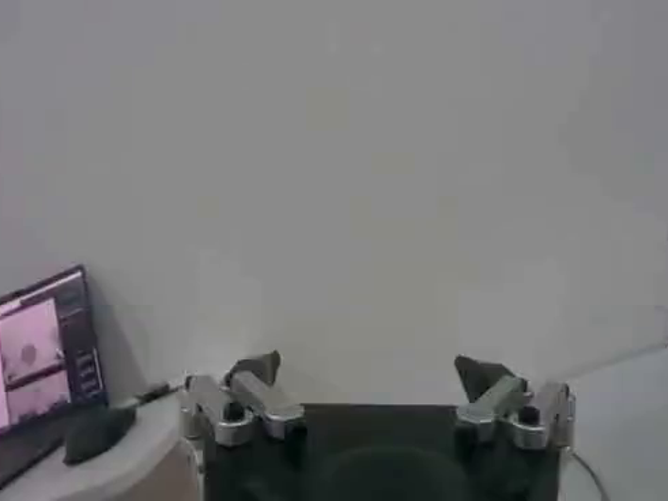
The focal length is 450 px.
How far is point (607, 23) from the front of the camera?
600mm

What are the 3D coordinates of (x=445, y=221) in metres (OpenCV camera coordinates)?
(0.170, -0.044, 0.674)

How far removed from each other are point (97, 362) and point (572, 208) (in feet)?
2.58

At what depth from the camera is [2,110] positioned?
80.2 centimetres

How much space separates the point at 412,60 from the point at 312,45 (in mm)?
155

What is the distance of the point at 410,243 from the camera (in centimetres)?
68.8

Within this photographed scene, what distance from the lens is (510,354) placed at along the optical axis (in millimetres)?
682

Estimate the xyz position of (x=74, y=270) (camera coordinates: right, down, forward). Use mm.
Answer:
(-450, 34, 789)

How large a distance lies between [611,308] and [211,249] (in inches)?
24.68

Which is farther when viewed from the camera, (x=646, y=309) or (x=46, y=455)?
(x=646, y=309)

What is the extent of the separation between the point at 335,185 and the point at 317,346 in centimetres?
26.2

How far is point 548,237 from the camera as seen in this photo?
2.128 feet

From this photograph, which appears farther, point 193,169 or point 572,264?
point 193,169

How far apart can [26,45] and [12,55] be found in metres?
0.03

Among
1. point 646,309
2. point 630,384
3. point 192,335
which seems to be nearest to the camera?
point 630,384

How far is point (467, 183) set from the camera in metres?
0.66

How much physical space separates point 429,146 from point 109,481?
566 millimetres

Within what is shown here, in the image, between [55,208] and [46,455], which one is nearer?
[46,455]

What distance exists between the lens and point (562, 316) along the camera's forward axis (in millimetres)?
659

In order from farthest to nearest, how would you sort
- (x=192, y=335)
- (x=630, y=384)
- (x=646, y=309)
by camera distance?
(x=192, y=335)
(x=646, y=309)
(x=630, y=384)

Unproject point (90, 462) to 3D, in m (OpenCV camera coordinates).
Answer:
(-0.265, 0.230, 0.493)

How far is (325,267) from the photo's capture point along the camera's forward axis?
2.358ft

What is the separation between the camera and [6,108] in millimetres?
799
